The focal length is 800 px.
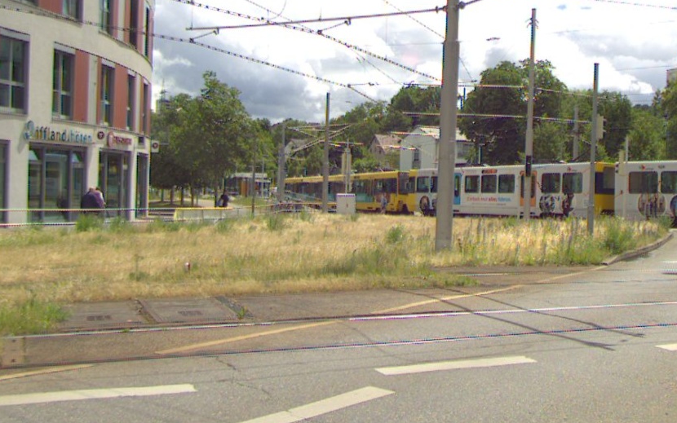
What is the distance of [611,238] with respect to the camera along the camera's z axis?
1753 cm

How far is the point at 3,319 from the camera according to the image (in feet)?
27.9

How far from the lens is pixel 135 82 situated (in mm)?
41913

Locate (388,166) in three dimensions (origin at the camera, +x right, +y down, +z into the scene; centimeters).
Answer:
(395, -341, 6265)

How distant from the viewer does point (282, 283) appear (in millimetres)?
11769

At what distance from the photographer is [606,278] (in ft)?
41.7

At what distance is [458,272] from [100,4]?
2877cm

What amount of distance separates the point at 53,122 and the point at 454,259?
22.5 m

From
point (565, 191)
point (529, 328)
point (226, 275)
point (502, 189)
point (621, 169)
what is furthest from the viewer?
point (502, 189)

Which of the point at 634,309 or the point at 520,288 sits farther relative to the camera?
the point at 520,288

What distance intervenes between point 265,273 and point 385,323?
4.34 metres

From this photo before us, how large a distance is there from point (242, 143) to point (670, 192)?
75.6 feet

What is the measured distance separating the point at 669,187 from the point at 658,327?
117ft

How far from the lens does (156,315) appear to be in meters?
8.87

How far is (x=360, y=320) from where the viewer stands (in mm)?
8546

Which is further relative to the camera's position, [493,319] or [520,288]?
[520,288]

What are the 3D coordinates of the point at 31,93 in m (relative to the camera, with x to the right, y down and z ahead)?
(-11.77, -4.38, 31.12)

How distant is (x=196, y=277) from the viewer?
1202 cm

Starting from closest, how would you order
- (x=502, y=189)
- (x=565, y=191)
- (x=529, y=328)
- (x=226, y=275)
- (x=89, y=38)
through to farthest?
(x=529, y=328) → (x=226, y=275) → (x=89, y=38) → (x=565, y=191) → (x=502, y=189)

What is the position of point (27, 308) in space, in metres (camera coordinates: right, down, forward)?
(-3.29, 0.98, 8.67)

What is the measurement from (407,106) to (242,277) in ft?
101

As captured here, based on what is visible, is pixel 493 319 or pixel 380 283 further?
pixel 380 283

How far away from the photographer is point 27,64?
30.8 m
